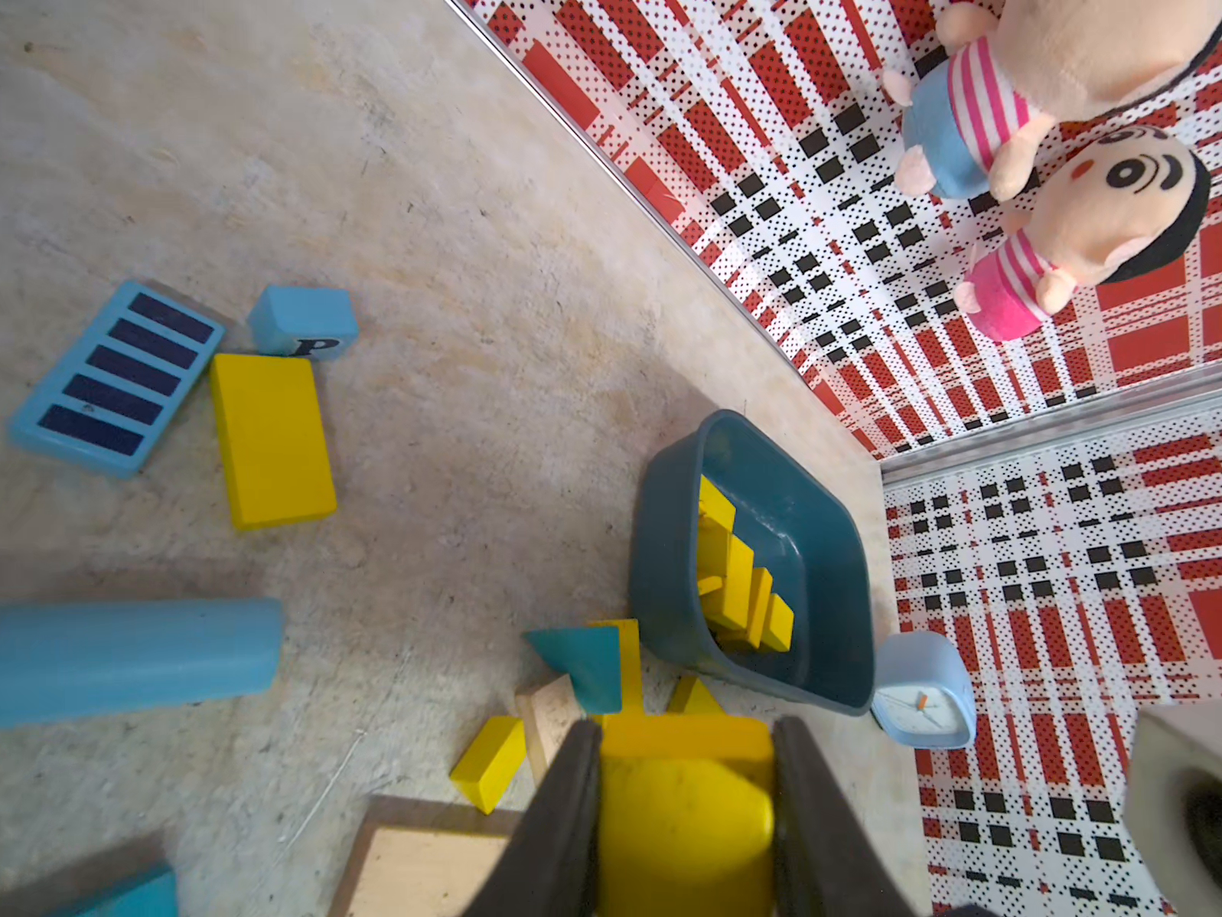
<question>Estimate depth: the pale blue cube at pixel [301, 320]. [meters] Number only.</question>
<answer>0.200</answer>
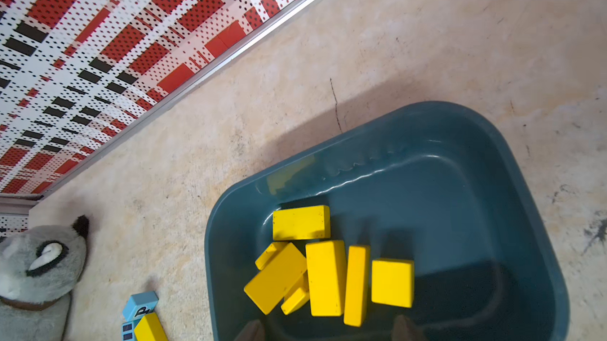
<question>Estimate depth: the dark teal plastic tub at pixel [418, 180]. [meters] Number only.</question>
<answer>0.215</answer>
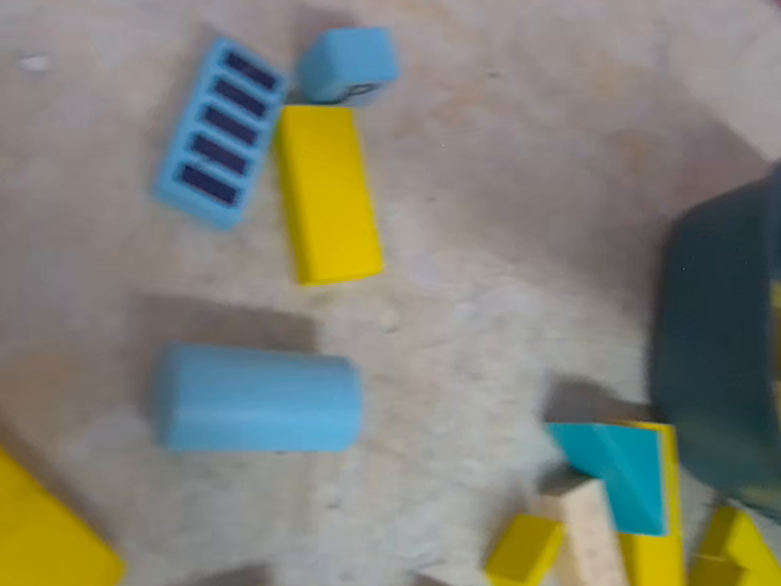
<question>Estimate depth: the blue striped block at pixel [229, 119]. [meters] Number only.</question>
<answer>0.216</answer>
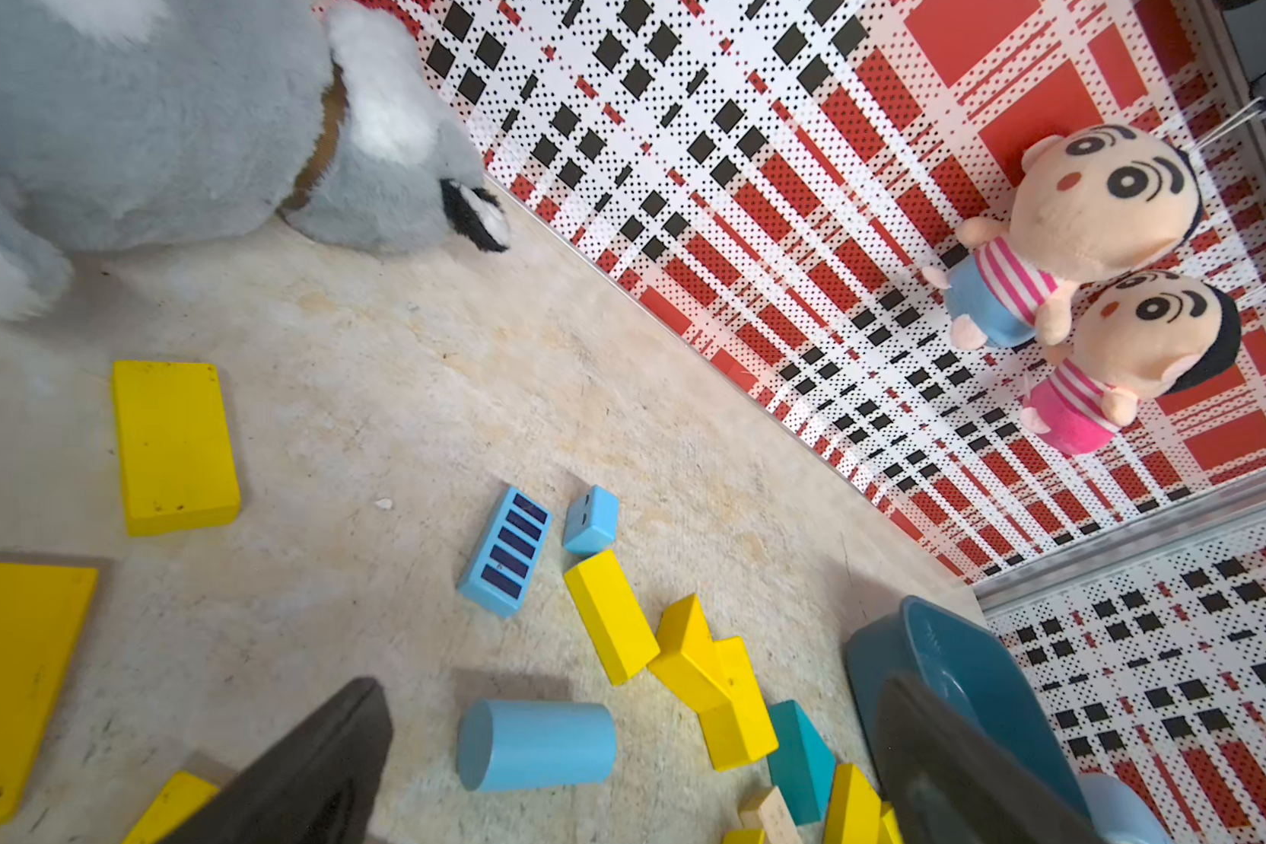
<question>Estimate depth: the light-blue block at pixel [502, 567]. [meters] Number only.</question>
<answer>0.248</answer>
